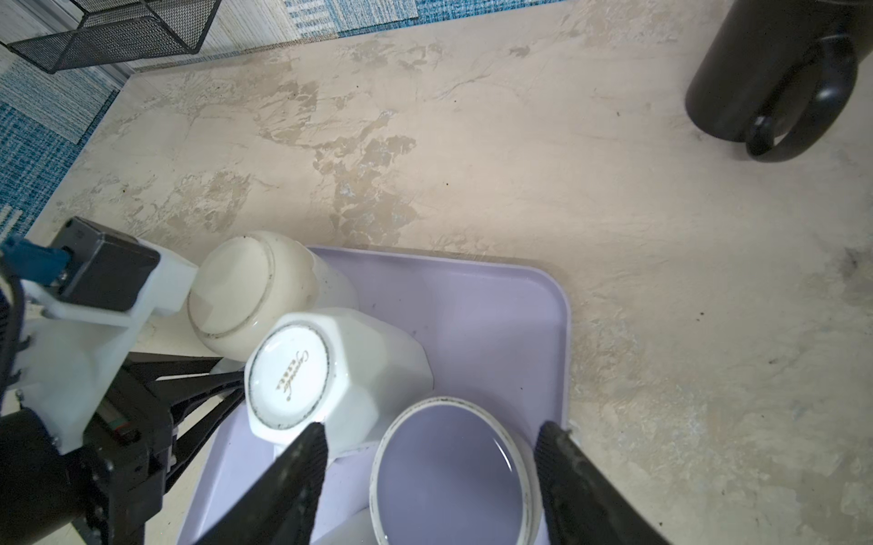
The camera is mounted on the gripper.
The lateral correction needed for the lilac tray at 496,320 is to the right.
The up/down move of the end effector in its own frame that lines it up with the base-up lilac mug at 449,476 is 5.4 centimeters down.
The left/right gap between the gripper fingers and the cream mug at 246,292 measures 11.6 centimeters left.
The distance separating the white faceted mug at 331,373 from the fingertips is 6.5 centimeters.
Counting only the direction the gripper points, the base-up lilac mug at 449,476 is ahead of the jaw tips by 2.3 centimeters.
In the left-right direction, the base-up lilac mug at 449,476 is displaced from the claw by 0.9 centimeters right.
